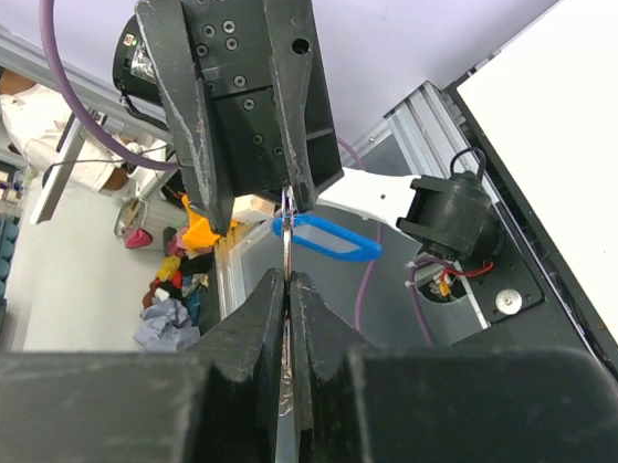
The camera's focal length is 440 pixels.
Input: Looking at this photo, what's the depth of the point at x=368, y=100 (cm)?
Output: around 71.2 centimeters
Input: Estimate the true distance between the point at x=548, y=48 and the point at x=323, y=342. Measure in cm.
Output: around 63.3 centimeters
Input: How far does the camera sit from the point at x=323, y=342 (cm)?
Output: around 8.5 centimeters
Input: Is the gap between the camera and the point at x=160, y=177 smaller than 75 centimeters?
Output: no
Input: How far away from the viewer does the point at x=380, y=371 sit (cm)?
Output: around 3.4 centimeters
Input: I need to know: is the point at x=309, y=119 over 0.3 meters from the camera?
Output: no
